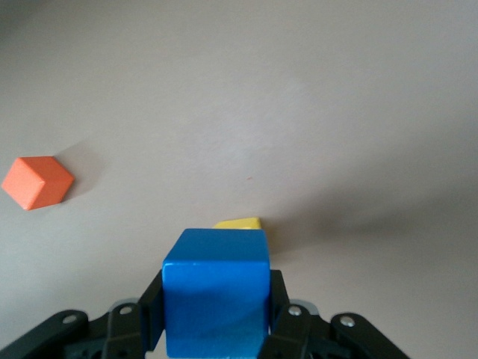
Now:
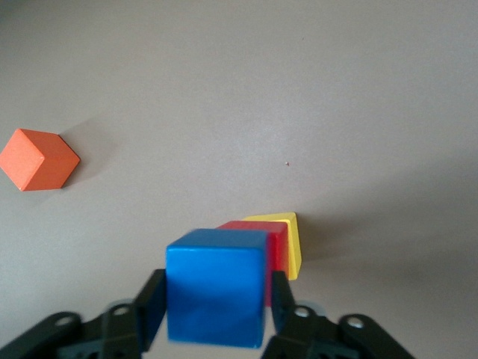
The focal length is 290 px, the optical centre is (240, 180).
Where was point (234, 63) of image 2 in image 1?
[200, 92]
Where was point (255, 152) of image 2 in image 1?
[223, 169]
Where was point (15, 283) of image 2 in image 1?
[27, 285]
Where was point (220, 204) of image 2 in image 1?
[197, 212]
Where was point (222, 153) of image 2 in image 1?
[195, 170]
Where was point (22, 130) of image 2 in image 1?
[22, 158]
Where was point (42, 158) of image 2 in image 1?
[42, 182]
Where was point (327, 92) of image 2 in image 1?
[279, 117]
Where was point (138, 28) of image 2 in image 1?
[115, 61]
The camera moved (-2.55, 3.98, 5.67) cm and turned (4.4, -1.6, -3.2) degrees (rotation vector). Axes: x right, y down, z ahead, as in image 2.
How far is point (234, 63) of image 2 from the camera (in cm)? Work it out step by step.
Same point in image 1: (200, 92)
Lens distortion: small
With the camera's turn undone = (200, 92) rotated by (-4.4, 1.6, 3.2) degrees = (213, 114)
Disparity in y = 114 − 63 = 51 px
Pixels from centre = 114 − 180 = -66 px
Depth = (focal length × move down − pixels from centre × move ahead) / disparity = (290 × 3.98 − (-66) × 5.67) / 51 = (1154.2 − (-374.22)) / 51 = 1528.42 / 51 = 30.0 cm
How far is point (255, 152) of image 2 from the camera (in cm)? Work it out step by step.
Same point in image 1: (223, 169)
Lens distortion: small
With the camera's turn undone = (223, 169) rotated by (-4.4, 1.6, 3.2) degrees = (231, 191)
Disparity in y = 191 − 152 = 39 px
Pixels from centre = 191 − 180 = 11 px
Depth = (focal length × move down − pixels from centre × move ahead) / disparity = (290 × 3.98 − 11 × 5.67) / 39 = (1154.2 − 62.37) / 39 = 1091.83 / 39 = 28.0 cm
